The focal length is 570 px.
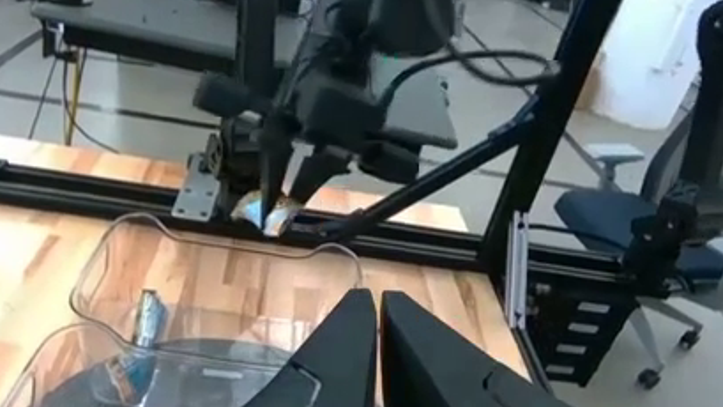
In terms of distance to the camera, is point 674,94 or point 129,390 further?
point 674,94

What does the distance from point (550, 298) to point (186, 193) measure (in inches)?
21.05

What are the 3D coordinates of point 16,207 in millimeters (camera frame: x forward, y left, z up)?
(702, 441, -5)

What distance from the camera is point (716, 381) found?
203.7 cm

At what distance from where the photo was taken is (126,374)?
1.694 ft

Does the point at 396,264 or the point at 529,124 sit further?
the point at 396,264

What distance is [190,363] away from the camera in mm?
553

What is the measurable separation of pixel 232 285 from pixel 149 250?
0.384ft

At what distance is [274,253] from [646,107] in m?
3.904

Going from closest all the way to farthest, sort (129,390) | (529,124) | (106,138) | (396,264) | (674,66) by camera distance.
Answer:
1. (129,390)
2. (529,124)
3. (396,264)
4. (106,138)
5. (674,66)

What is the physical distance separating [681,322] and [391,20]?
2.349 m

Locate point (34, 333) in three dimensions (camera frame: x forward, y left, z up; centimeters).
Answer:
(54.3, 32.5, -12.9)

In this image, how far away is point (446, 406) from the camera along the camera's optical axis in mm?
65

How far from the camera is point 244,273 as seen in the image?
699 mm

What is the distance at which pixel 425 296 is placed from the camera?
0.744 m

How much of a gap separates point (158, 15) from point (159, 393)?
77.5 cm

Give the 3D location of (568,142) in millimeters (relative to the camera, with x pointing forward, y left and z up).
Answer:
(3623, -1268, 375)

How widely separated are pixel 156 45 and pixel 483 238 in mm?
632

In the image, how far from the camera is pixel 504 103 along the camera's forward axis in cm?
393.4

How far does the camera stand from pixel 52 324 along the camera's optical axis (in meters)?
0.559

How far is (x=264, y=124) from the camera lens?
0.440m

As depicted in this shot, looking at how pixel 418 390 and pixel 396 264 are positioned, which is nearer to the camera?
pixel 418 390

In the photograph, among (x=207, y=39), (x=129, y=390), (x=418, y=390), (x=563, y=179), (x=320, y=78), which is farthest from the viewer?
(x=563, y=179)
